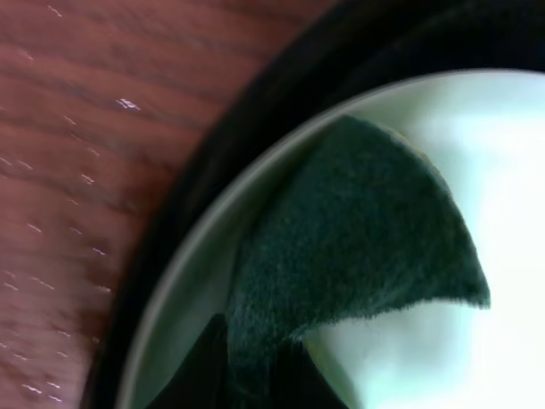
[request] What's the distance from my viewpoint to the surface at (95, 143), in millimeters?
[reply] ~99 millimeters
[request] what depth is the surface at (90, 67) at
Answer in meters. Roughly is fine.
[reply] ~0.10 meters
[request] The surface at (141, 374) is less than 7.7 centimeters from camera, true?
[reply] nope
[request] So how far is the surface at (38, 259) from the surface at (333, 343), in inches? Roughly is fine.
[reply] ~3 inches
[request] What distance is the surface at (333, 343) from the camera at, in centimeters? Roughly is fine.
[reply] ~11 centimeters
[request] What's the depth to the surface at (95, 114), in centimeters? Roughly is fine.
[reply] ~10 centimeters
